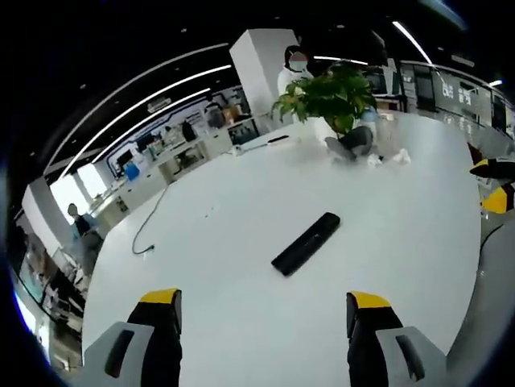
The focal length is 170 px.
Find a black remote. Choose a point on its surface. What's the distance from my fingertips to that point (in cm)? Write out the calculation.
Where the fingertips would meet: pixel (262, 272), depth: about 12.4 cm
Black remote: pixel (306, 242), depth: about 28.3 cm
Ahead = object depth - fingertip depth = 28.3 - 12.4 = 15.9 cm
Right of the fingertips: about 7.1 cm
Down from the fingertips: about 1.0 cm
Straight-line distance = sqrt(ahead^2 + right^2 + down^2) = sqrt(15.9^2 + 7.1^2 + 1.0^2) = 17.4 cm
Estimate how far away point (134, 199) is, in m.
2.047
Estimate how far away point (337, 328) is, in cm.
16.4
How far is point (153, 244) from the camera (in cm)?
45.2
